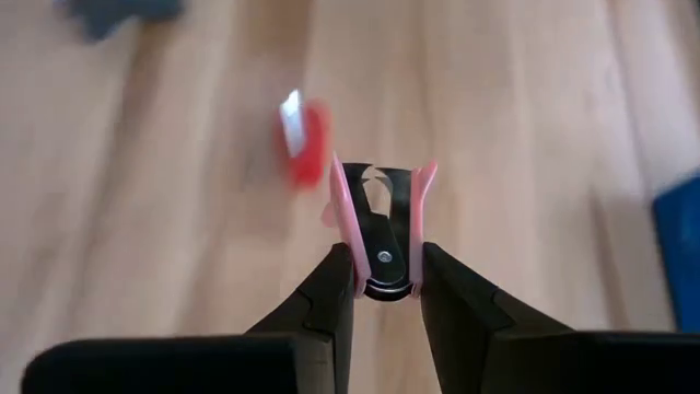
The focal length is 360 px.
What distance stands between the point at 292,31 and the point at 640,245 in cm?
24.5

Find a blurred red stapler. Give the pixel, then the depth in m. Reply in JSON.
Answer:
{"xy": [304, 143], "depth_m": 0.166}

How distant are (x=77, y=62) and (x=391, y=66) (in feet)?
0.53

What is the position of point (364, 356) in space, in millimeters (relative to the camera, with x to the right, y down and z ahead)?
(4, 72, 160)

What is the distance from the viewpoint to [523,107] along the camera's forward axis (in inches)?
8.82

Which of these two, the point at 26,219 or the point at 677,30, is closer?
the point at 26,219

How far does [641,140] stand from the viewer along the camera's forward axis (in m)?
0.24

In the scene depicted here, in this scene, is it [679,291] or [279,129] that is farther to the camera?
[679,291]

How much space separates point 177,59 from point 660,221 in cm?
29.8

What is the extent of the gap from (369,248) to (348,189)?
0.91 inches

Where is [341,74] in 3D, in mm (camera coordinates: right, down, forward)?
(-8, -69, 199)

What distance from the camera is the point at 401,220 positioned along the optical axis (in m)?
0.11

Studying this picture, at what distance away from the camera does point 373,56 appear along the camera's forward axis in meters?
0.21

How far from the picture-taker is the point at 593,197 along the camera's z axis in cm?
21.7

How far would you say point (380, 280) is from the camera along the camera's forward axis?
9.7cm

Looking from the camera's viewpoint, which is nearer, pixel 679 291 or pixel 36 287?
pixel 36 287

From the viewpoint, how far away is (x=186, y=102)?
174mm

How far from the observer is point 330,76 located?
0.649ft

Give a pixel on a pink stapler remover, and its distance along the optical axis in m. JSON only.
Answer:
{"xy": [382, 234], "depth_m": 0.109}
